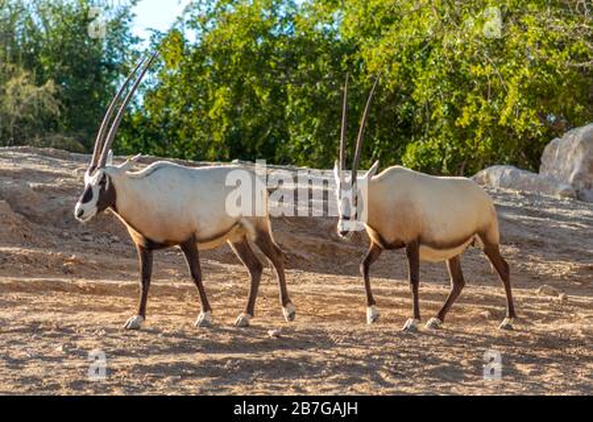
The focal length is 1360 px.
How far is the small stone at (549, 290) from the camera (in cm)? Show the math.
Edge pixels: (536, 291), (560, 292)
True size ≈ 22.7 cm
Apparent size = √((560 − 536)² + (292 − 291)²) = 24 px
Distance = focal length × true size / apparent size = 1360 × 22.7 / 24 = 1286.3 cm
